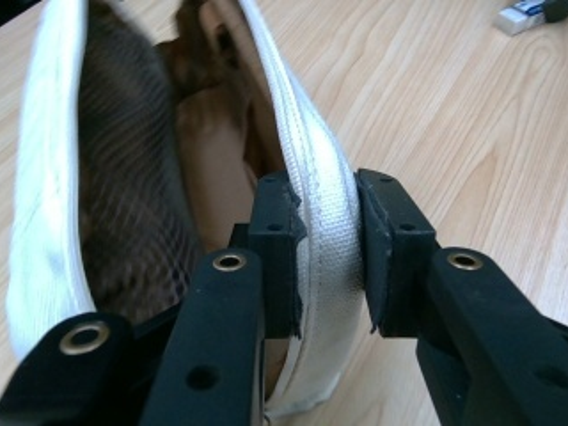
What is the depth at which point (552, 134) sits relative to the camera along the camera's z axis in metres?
0.208

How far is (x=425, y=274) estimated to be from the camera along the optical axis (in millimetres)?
80

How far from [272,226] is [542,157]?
18.7 cm

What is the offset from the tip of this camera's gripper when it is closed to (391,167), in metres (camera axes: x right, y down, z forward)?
(0.045, -0.027, 0.101)

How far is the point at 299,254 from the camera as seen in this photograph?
91 mm

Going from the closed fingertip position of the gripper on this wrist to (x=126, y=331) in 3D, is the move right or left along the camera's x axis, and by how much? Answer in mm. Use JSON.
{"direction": "left", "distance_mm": 40}

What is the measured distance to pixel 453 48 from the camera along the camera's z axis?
26.5 centimetres

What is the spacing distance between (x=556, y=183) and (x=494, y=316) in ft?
0.558

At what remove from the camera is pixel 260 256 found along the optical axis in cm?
8.0

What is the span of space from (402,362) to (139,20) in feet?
1.205

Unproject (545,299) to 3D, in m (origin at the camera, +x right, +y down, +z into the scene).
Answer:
(0.111, 0.037, 0.158)

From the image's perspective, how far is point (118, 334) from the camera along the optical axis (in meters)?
0.061

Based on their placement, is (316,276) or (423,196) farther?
(423,196)

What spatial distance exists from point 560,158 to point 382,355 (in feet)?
0.469

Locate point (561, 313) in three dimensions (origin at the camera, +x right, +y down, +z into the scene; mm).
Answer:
(115, 42, 153)

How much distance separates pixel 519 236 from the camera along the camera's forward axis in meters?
0.176

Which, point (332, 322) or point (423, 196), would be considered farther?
point (423, 196)

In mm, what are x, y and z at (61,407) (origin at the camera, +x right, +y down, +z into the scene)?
(-28, 24, 49)

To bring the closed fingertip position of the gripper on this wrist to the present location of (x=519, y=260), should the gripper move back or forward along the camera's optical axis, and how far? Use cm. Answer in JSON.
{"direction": "forward", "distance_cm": 5.9}

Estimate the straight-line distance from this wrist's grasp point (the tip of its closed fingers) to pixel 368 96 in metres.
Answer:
0.164

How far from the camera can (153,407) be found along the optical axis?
0.048m

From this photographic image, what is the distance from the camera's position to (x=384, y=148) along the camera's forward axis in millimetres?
222

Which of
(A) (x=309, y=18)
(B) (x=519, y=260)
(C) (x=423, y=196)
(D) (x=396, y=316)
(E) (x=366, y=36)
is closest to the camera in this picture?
(D) (x=396, y=316)

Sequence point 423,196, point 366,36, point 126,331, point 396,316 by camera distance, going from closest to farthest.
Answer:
point 126,331 < point 396,316 < point 423,196 < point 366,36

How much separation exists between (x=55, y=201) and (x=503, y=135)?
218 millimetres

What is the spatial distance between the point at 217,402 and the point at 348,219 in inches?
2.29
